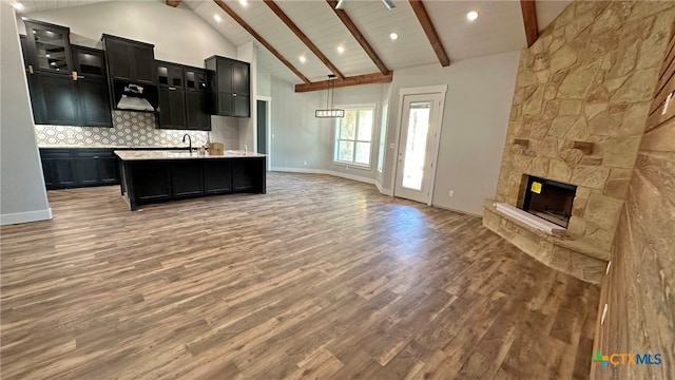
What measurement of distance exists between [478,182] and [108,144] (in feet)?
25.9

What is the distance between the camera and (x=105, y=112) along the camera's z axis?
601 centimetres

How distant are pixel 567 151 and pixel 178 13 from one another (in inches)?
337

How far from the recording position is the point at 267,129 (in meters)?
9.07

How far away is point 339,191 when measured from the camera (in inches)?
274

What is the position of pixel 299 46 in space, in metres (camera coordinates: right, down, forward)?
(-0.95, -3.53, 6.88)

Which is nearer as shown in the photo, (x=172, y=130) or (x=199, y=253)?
(x=199, y=253)

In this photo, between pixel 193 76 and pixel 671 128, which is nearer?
pixel 671 128

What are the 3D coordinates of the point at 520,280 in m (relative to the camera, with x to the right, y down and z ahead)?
(1.95, 0.96, 2.97)

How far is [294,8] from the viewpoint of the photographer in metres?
5.50

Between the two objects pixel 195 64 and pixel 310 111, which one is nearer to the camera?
pixel 195 64

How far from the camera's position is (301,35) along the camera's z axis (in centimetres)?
617

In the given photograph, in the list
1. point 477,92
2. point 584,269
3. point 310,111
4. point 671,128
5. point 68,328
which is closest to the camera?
point 671,128

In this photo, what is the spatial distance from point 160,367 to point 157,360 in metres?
0.07

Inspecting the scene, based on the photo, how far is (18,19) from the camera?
4.97 m

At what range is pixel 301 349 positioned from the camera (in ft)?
6.24

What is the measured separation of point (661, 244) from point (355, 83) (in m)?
7.52

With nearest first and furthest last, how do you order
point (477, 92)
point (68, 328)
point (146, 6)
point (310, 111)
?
point (68, 328)
point (477, 92)
point (146, 6)
point (310, 111)

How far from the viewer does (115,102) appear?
5973 mm

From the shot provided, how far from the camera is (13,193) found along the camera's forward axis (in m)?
3.73

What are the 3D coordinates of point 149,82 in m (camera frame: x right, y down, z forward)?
(-4.26, -2.42, 6.30)

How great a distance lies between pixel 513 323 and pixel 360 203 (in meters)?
3.85

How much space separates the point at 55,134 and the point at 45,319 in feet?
18.1
